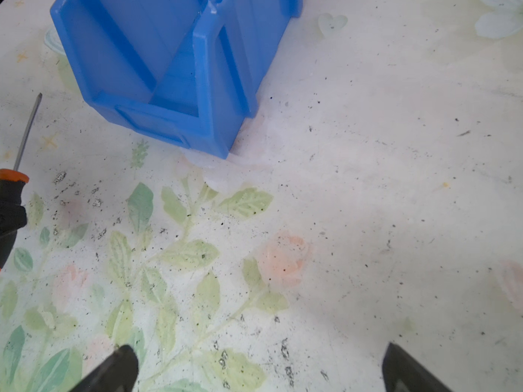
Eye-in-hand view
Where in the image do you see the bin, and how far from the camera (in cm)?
column 177, row 57, 31.4 cm
